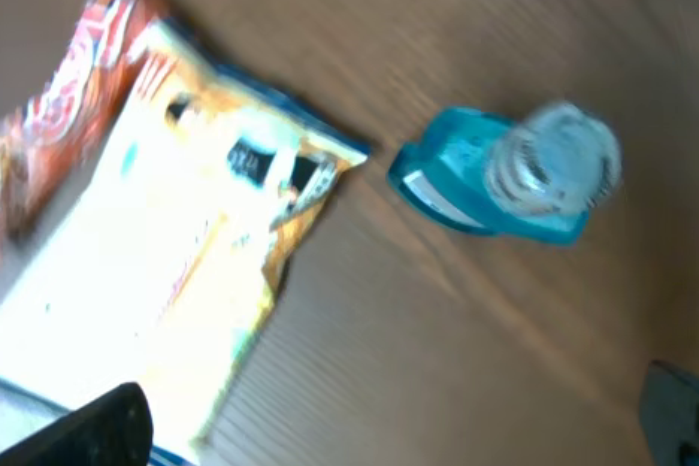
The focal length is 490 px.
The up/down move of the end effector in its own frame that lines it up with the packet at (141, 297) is 6.8 centimeters down.
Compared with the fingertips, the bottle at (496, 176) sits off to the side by 3.8 centimeters to the right.
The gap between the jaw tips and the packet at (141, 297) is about 21.0 centimeters.
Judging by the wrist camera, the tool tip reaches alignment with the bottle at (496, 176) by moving up.
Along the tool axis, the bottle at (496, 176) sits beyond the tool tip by 8.3 centimeters.
